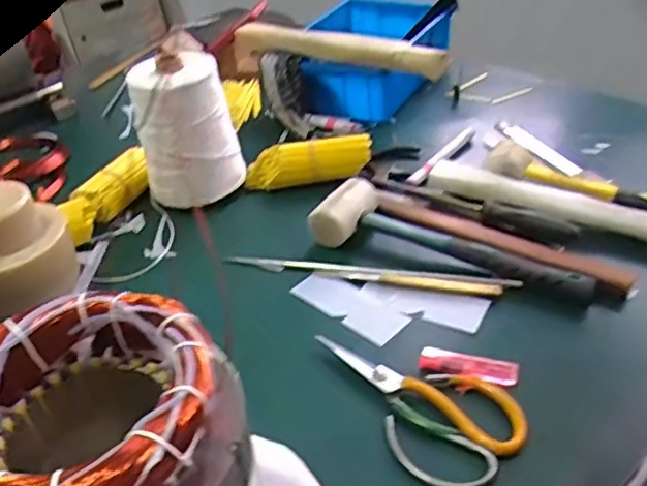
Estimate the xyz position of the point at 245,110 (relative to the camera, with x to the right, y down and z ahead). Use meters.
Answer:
(-0.122, -0.207, 0.989)

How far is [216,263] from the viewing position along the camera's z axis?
684mm

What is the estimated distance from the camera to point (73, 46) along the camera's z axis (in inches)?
104.32

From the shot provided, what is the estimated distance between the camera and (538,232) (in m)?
0.651

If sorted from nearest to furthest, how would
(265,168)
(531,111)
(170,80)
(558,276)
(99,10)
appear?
1. (558,276)
2. (170,80)
3. (265,168)
4. (531,111)
5. (99,10)

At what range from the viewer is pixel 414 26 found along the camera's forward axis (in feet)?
3.420

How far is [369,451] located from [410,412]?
0.044m

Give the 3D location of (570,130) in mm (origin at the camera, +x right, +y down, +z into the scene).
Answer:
(346, -158, 890)

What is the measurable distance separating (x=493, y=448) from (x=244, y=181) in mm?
471

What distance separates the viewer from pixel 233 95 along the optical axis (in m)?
1.076

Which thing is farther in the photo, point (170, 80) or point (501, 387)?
point (170, 80)

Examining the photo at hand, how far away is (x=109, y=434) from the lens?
1.244ft

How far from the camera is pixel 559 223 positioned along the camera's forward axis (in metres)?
0.650

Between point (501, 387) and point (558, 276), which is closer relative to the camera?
point (501, 387)

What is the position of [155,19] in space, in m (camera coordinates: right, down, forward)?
(-0.720, -0.960, 2.717)

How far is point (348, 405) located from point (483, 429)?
0.357ft

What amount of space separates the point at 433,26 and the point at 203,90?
1.514ft

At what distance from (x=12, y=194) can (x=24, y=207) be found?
0.015 metres

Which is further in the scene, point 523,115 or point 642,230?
point 523,115

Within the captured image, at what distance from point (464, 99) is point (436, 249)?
0.407m

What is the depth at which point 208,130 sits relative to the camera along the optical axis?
72.9cm

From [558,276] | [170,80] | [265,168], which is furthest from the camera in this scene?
[265,168]

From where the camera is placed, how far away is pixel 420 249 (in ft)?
2.142
